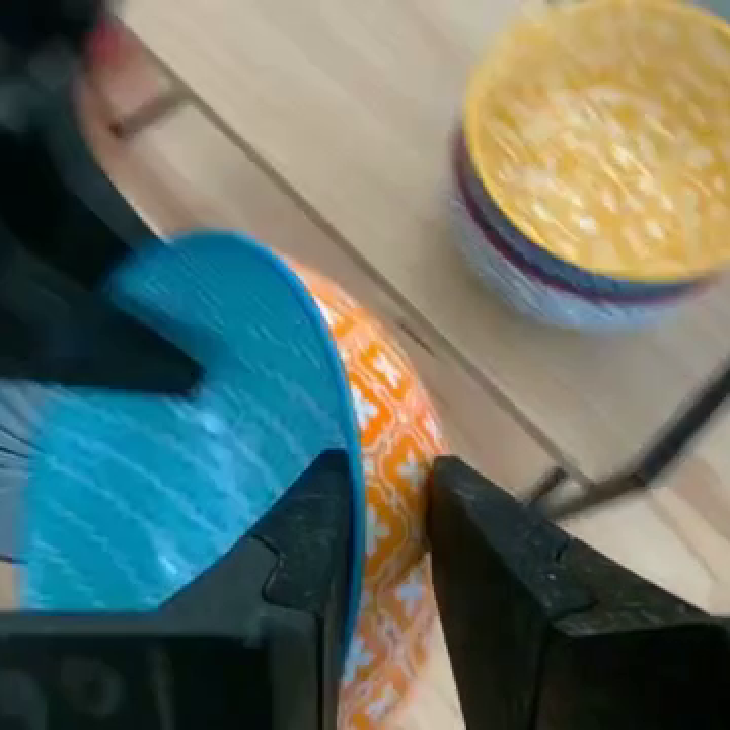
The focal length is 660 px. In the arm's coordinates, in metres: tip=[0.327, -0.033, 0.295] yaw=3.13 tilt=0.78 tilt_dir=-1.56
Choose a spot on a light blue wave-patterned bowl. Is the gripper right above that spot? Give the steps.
Light blue wave-patterned bowl: at (114, 485)
Going straight down, the gripper lands at: (386, 478)
Offset right in the picture: about -0.071 m
Offset up in the picture: about 0.017 m
Picture right, in the arm's axes = (cos(yaw), sin(yaw)) = (cos(3.13), sin(3.13)) = (-1.000, 0.012)
Picture up, in the arm's axes = (-sin(yaw), cos(yaw)) = (-0.012, -1.000)
Move = offset right * picture right + offset up * picture up = -0.071 * (-1.000, 0.012) + 0.017 * (-0.012, -1.000) = (0.071, -0.018) m
Target = tip + move = (0.327, -0.033) + (0.071, -0.018) = (0.398, -0.051) m
Length of the move = sqrt(0.071^2 + (-0.018)^2) = 0.073 m
Lined up (within 0.02 m)? 0.073 >= 0.02, so no
